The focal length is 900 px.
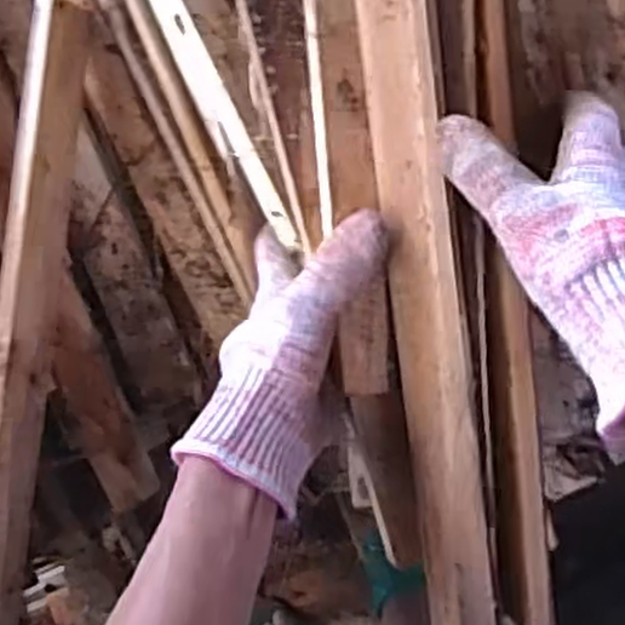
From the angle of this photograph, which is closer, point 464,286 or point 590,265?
point 590,265

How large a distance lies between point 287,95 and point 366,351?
0.14 m

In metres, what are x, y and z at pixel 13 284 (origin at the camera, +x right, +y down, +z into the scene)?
(-0.178, -0.017, 0.519)

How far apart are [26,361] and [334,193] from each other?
0.721 ft

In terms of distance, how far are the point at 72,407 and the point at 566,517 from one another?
1.36 meters

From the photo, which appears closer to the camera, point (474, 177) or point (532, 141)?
point (474, 177)

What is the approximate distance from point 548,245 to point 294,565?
30.90 inches

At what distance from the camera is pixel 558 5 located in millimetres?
496

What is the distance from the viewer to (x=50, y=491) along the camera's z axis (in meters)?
0.61

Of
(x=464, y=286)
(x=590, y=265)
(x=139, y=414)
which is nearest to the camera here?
(x=590, y=265)

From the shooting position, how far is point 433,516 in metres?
0.48

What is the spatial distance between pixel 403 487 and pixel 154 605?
0.541 ft

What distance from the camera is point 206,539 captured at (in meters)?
0.41

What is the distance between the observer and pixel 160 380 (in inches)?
24.41

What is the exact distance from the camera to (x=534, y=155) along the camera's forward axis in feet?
1.51

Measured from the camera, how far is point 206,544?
407 mm

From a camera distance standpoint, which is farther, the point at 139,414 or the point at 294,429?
the point at 139,414

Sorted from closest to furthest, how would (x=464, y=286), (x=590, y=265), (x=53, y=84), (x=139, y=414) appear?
(x=590, y=265)
(x=464, y=286)
(x=53, y=84)
(x=139, y=414)

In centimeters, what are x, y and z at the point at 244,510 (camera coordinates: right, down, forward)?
(-3.3, 9.1, 42.4)

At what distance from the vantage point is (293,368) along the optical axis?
17.31 inches

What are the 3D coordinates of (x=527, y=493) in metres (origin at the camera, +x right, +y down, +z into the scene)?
(0.105, 0.089, 0.473)

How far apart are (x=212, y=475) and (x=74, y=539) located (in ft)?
0.84

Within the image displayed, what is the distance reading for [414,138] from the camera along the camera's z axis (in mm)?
430
